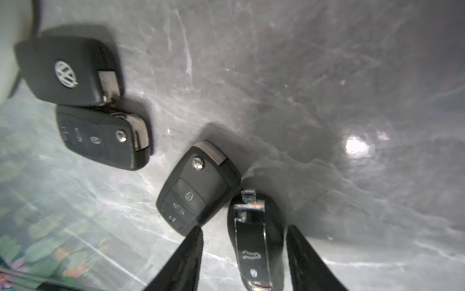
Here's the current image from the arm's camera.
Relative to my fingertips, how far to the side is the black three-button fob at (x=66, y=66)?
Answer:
Around 8.9 cm left.
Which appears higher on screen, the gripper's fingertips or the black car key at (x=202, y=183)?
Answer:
In the 2D image, the black car key at (x=202, y=183) appears higher than the gripper's fingertips.
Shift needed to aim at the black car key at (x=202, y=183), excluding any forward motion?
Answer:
1.9 cm left and 3.2 cm up to line up with the black car key at (x=202, y=183).
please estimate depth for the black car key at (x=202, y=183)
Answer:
Roughly 8.4 cm.
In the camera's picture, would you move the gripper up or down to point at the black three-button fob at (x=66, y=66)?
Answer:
Looks like up.
